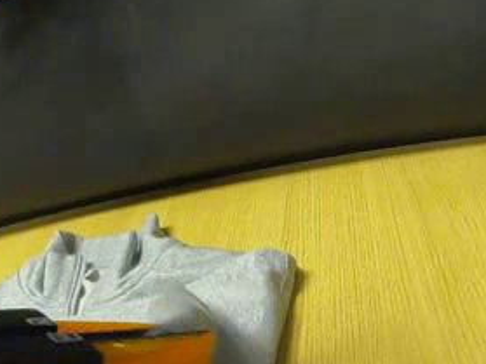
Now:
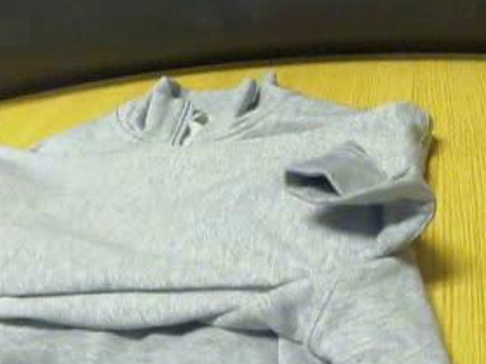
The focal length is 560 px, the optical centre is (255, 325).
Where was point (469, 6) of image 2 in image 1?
[329, 109]
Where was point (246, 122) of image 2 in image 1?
[130, 281]
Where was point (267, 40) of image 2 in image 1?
[149, 175]
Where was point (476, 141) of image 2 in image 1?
[338, 266]
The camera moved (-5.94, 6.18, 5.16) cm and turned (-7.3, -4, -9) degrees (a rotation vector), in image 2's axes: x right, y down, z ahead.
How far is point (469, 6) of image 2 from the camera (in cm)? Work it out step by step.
Same point in image 1: (329, 109)
Lens distortion: too large to triangulate
Depth ≈ 46.4 cm
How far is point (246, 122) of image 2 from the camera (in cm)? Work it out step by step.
Same point in image 1: (130, 281)
Lens distortion: too large to triangulate
Depth ≈ 43.5 cm
